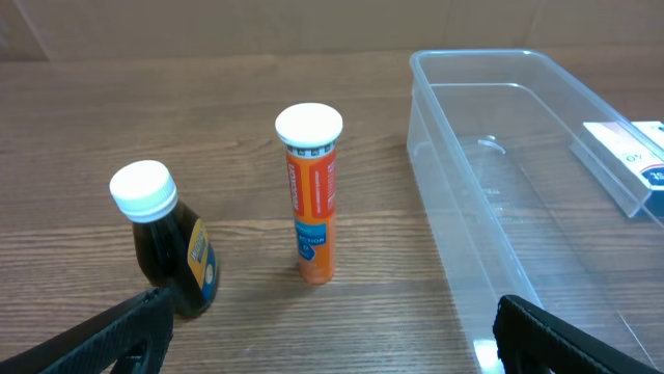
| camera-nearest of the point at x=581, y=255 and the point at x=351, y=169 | point at x=581, y=255 |
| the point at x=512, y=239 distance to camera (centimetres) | 28.5 |
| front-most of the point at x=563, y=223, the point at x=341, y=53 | point at x=563, y=223 |
